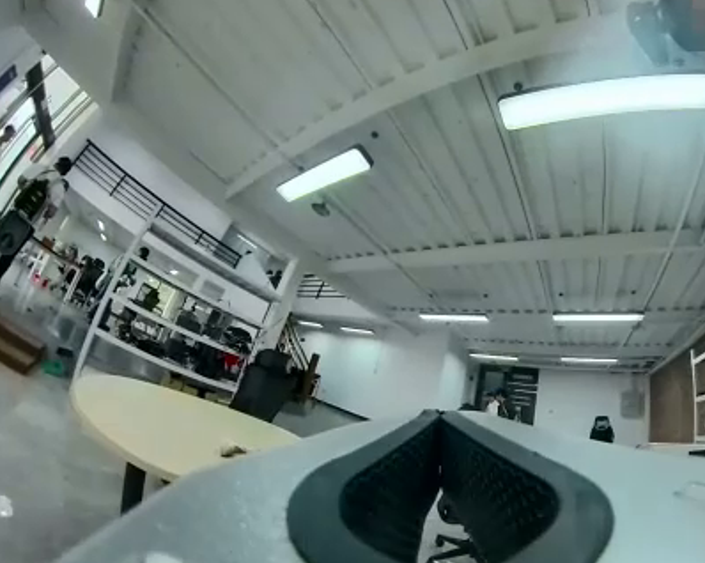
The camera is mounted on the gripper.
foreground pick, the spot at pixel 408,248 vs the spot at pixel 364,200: spot at pixel 364,200
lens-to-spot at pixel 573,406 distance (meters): 4.75
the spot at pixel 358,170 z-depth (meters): 1.94
